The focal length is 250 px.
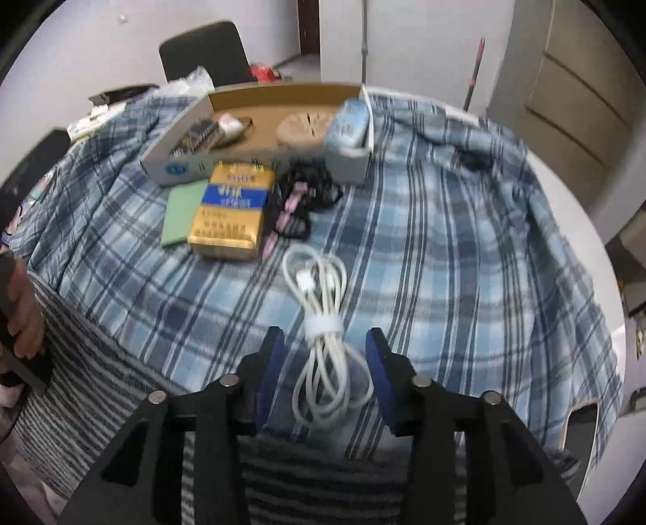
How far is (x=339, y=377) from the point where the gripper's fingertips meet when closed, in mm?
26

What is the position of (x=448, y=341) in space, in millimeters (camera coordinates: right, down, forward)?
(85, 48, 146)

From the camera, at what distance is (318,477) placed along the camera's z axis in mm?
109

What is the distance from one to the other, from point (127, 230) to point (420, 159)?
320 millimetres

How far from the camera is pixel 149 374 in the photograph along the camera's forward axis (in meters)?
0.135

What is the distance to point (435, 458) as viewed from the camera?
0.145 ft

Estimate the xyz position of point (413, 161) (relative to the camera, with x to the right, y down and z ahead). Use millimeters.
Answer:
(98, -116, 235)

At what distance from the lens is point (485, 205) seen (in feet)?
0.657

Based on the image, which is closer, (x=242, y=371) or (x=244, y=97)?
(x=242, y=371)

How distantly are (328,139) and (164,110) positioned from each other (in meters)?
0.308

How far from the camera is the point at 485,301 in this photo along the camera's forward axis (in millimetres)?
158

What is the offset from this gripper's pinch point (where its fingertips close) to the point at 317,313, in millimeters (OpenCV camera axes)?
(-4, -10, 21)

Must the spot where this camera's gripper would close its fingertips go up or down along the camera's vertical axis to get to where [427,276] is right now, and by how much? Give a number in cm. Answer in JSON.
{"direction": "up", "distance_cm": 3.2}

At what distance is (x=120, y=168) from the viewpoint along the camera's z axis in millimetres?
243

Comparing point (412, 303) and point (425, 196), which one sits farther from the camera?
point (425, 196)

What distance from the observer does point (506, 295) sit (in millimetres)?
155

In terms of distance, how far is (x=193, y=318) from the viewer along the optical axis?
0.157 meters

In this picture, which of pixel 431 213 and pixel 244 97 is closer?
pixel 431 213

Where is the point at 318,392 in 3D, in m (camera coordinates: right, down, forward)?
(-0.002, 0.072, 0.134)

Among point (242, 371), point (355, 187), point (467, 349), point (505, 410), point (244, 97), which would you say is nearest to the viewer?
point (505, 410)

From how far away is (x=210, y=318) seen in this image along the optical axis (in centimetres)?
15.8

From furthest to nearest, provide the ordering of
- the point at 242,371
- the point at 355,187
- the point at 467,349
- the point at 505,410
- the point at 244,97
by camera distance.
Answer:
1. the point at 244,97
2. the point at 355,187
3. the point at 467,349
4. the point at 242,371
5. the point at 505,410

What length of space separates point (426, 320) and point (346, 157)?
0.144 metres

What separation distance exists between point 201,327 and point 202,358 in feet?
0.072

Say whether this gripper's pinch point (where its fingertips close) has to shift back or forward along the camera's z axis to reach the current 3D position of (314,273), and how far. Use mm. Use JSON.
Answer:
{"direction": "forward", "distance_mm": 42}

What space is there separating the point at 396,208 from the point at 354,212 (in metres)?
0.037

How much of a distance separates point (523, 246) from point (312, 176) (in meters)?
0.191
